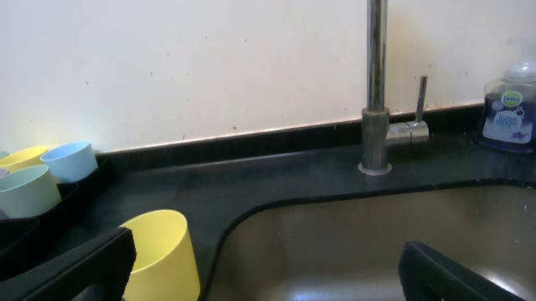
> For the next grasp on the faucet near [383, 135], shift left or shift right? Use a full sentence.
To center on the faucet near [383, 135], the arm must translate right.
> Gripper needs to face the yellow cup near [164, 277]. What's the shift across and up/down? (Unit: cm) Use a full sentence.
Aiming the tool tip at the yellow cup near [164, 277] without moving forward requires 8.4 cm left and 11.5 cm down.
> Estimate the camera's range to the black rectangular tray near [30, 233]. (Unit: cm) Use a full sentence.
Relative to the camera, the black rectangular tray near [30, 233] sits at a depth of 34.2 cm.
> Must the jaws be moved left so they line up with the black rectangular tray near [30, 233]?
yes
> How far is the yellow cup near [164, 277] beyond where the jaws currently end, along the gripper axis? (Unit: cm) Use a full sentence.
In the pointing direction, the distance still to close between the jaws and the yellow cup near [164, 277] is 7.5 cm.
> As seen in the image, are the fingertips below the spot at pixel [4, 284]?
No.
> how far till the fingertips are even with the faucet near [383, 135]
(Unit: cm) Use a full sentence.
To be level with the faucet near [383, 135], the gripper must still advance 27.3 cm.
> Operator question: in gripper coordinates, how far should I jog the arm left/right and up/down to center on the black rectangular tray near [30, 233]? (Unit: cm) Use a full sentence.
Aligning the claw with the black rectangular tray near [30, 233] in gripper coordinates takes 30.0 cm left and 17.5 cm down.
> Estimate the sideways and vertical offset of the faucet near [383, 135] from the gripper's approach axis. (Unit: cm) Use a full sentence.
The alignment correction needed for the faucet near [383, 135] in gripper coordinates is 15.4 cm right and 7.8 cm down.
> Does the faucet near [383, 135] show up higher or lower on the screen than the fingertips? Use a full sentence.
In the 2D image, the faucet near [383, 135] appears higher than the fingertips.
